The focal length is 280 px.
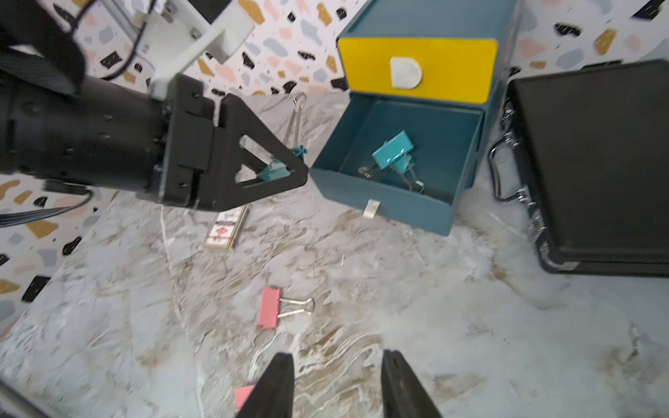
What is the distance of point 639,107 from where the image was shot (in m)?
0.36

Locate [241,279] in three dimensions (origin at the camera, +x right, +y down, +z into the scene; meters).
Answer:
(-0.151, 0.107, 0.464)

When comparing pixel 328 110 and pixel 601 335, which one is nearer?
pixel 601 335

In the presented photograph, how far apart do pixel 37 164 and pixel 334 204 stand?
387 mm

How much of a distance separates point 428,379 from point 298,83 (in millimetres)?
660

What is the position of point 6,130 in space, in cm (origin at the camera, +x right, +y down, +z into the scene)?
(-14.3, -3.2, 12.4)

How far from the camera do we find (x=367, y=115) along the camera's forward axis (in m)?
0.46

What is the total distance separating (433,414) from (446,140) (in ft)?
1.23

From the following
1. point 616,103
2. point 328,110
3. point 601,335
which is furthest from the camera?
point 328,110

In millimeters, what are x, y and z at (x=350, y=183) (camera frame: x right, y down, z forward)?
(20, -30, 343)

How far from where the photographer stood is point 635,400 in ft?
0.88

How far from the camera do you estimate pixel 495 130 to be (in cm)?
47.9

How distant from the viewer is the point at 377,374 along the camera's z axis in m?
0.34

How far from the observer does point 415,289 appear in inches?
14.94

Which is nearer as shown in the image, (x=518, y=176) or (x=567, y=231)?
(x=567, y=231)

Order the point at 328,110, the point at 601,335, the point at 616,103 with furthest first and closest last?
the point at 328,110 > the point at 616,103 > the point at 601,335

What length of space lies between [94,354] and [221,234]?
264 millimetres

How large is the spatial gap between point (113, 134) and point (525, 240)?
0.44 meters

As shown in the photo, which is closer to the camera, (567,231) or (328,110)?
(567,231)

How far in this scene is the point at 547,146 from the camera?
0.37 metres

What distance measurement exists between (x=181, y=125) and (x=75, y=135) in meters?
0.05

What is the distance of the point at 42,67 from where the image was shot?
12.5 centimetres

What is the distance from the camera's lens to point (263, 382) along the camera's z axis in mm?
79
